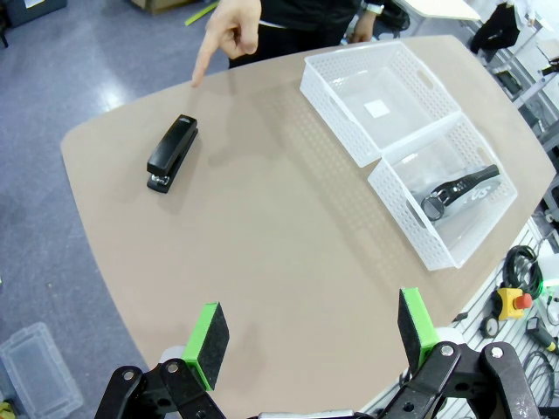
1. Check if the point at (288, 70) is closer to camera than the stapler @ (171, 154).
no
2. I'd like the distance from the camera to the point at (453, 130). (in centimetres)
About 60.3 cm from the camera.
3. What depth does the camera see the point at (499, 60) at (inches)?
Looks like 108.7 in.
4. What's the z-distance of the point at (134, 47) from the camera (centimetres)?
It's roughly 167.4 cm from the lens.
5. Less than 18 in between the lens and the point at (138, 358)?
no
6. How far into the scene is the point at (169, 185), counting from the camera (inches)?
That's 17.1 in.
